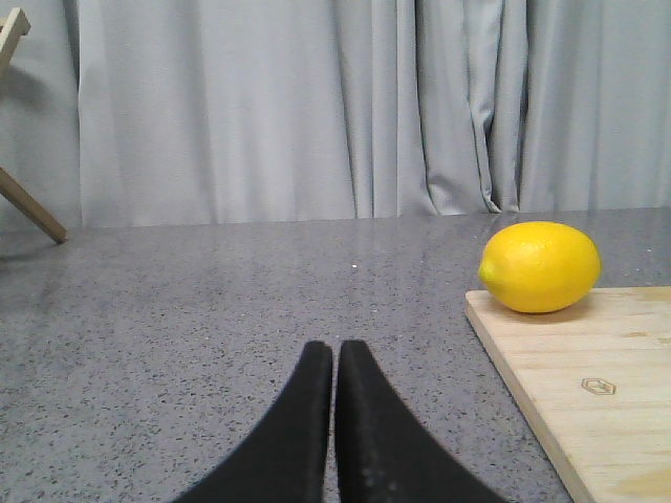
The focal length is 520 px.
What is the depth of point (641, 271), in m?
0.501
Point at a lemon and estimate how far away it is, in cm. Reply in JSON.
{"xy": [539, 266], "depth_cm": 33.9}
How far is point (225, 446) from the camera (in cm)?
27.5
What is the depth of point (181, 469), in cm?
26.0
